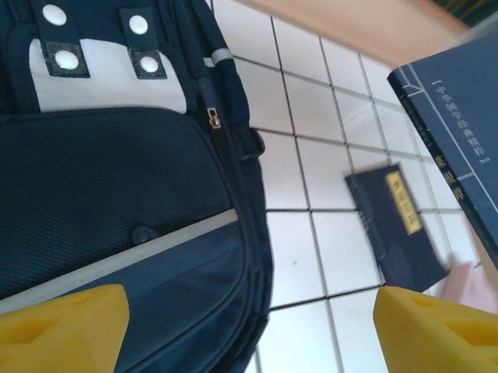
**Please state where the yellow title label is relative to the camera as three numbers (x, y, z) in centimetres, using axes x right, y down, z forward.**
(24.1, 2.6, 46.6)

**How far is the navy booklet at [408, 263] from the fingertips along the camera's axes (x right, y down, z forward)? Express x, y, z in centimetres as the signed offset from the fingertips to it.**
(22.3, 7.1, 33.2)

